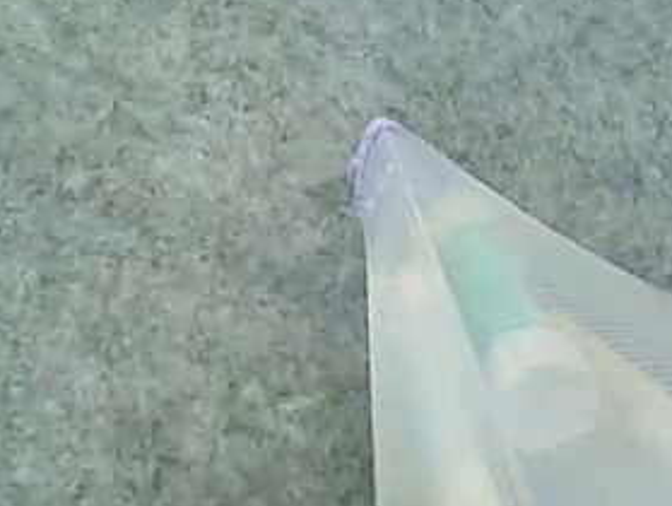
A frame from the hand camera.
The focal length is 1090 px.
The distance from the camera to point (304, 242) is 29 centimetres.
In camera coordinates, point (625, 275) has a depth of 32 centimetres.
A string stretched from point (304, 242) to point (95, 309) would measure 6 centimetres.
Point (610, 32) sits 34 centimetres from the camera.
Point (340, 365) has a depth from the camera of 29 centimetres.
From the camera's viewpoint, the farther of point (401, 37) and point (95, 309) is point (401, 37).
